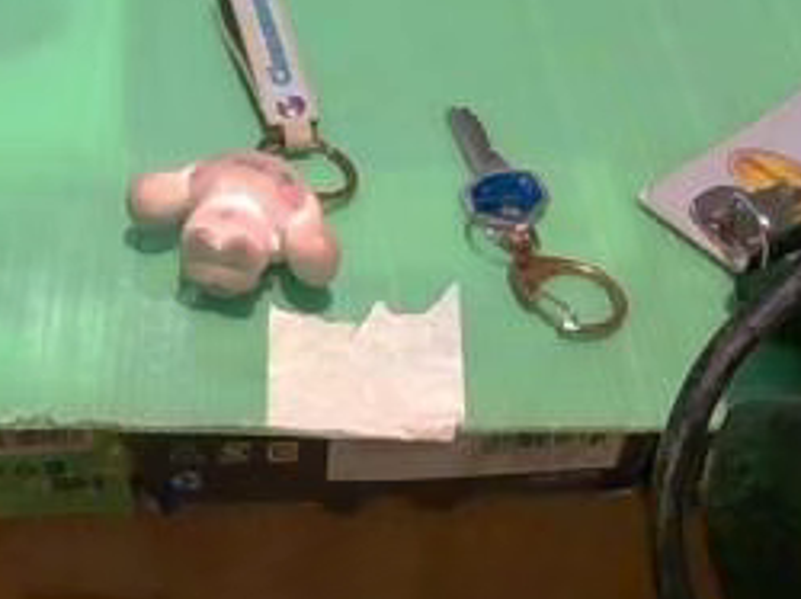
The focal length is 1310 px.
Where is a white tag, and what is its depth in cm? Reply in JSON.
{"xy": [264, 49], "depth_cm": 37.1}
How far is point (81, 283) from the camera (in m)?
0.324
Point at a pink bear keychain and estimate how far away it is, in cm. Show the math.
Location: (248, 213)
Edge pixels: (225, 156), (241, 293)
Span in the image = sqrt((241 - 225)^2 + (293 - 156)^2) = 138 px
Physical span: about 3.4 cm
Depth = focal length * physical span / span in the image = 1310 * 3.4 / 138 = 32.3 cm
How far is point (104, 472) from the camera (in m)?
0.314
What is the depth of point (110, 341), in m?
0.311
